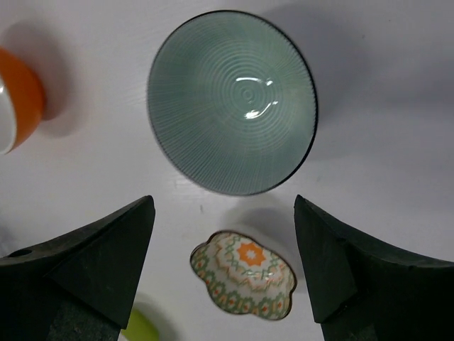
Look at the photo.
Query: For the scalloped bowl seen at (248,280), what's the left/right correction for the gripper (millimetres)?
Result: 21 millimetres to the right.
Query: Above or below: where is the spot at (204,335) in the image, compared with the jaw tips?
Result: Below.
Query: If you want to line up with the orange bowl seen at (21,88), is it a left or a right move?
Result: Left.
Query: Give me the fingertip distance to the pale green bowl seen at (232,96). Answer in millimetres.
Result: 100 millimetres.
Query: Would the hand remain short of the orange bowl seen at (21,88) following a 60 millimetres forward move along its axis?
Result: Yes.
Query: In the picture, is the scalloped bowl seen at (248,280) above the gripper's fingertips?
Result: No.
